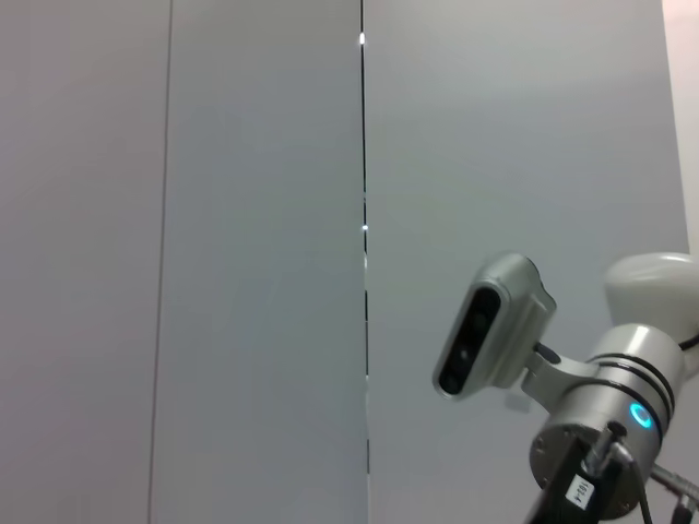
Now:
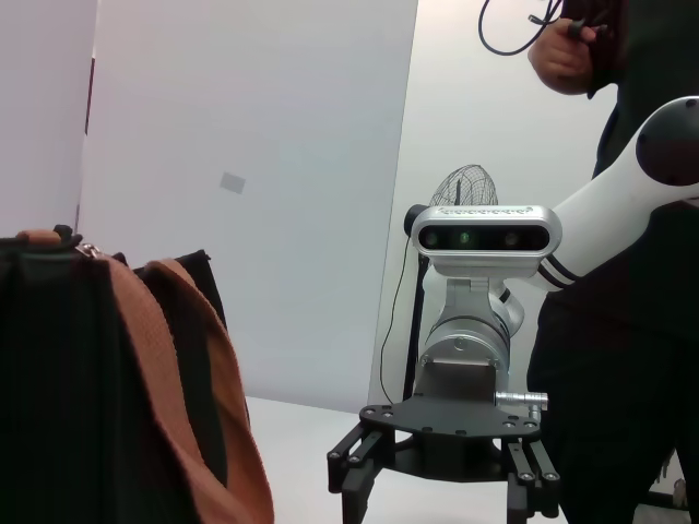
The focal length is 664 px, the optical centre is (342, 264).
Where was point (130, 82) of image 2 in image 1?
[403, 308]
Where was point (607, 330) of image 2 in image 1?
out of view
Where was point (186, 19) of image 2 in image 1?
[447, 242]
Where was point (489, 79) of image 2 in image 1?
out of view
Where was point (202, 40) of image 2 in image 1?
[465, 258]
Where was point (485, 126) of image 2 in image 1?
out of view
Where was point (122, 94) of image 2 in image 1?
[398, 320]
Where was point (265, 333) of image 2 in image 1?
out of view
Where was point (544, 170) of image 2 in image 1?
out of view
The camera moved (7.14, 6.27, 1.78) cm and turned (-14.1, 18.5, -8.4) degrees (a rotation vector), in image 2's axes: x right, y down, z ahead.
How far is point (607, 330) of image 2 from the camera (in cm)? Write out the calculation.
Same point in image 1: out of view, so can't triangulate
Estimated depth ≈ 89.7 cm
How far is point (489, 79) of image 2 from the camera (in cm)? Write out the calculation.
Same point in image 1: out of view, so can't triangulate
Estimated depth ≈ 251.7 cm
